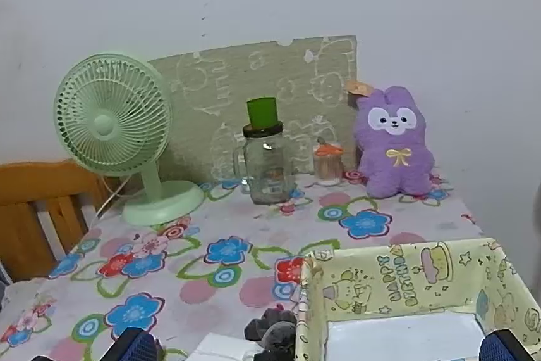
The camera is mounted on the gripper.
<question>Picture-wise, is the box near (x=459, y=282) up or down from the purple plush bunny?
[A] down
[B] up</question>
<answer>A</answer>
<question>The box near (x=459, y=282) stays put while the purple plush bunny is moved to it. Is that move closer to the camera or farther from the camera?
[A] closer
[B] farther</question>
<answer>A</answer>
<question>Does the purple plush bunny span more than 200mm in width?
[A] Yes
[B] No</question>
<answer>B</answer>
<question>To place the box near (x=459, y=282) at the horizontal centre of the image, should we move it left or right?
[A] left
[B] right</question>
<answer>A</answer>
<question>Should the purple plush bunny be moved right or left so that it lands in the horizontal middle of the photo?
[A] left
[B] right</question>
<answer>A</answer>
